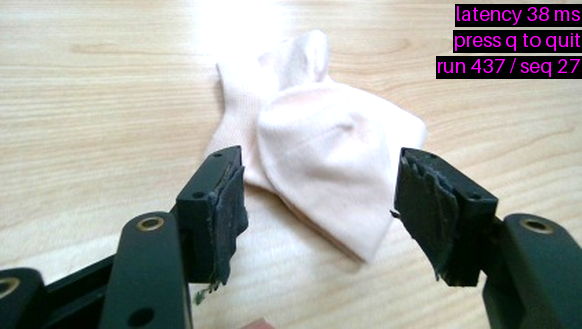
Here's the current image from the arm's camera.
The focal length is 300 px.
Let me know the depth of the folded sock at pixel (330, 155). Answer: 12.2 cm
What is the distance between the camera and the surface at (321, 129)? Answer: 12.4 cm
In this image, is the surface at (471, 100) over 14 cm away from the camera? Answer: yes
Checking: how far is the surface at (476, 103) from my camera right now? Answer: 20.1 cm
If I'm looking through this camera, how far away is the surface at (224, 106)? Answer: 15.4 cm
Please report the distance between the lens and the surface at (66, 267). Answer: 10.3 cm
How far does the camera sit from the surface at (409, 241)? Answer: 13.6 cm
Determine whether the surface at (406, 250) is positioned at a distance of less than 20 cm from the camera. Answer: yes
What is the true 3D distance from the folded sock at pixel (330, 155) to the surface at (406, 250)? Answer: 5.7 cm
